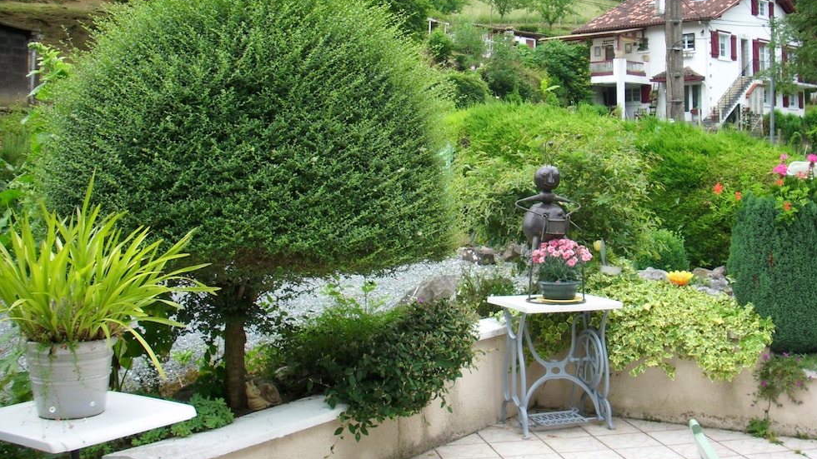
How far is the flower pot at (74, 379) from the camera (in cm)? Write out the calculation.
Edge pixels: (27, 369), (111, 369)
Real size ≈ 24.9 cm
Size in pixels = 111 - 27 = 84 px
Focal length ≈ 720 px
Depth = focal length · real size / size in pixels = 720 · 24.9 / 84 = 213.4 cm
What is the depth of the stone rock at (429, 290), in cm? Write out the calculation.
Edge pixels: (402, 299), (456, 290)
Real size ≈ 40.8 cm
Size in pixels = √((456 - 402)² + (299 - 290)²) = 55 px
Depth = focal length · real size / size in pixels = 720 · 40.8 / 55 = 534.1 cm
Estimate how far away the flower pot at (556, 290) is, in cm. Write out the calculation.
Edge pixels: (539, 284), (579, 284)
Real size ≈ 24.5 cm
Size in pixels = 579 - 539 = 40 px
Depth = focal length · real size / size in pixels = 720 · 24.5 / 40 = 441.0 cm
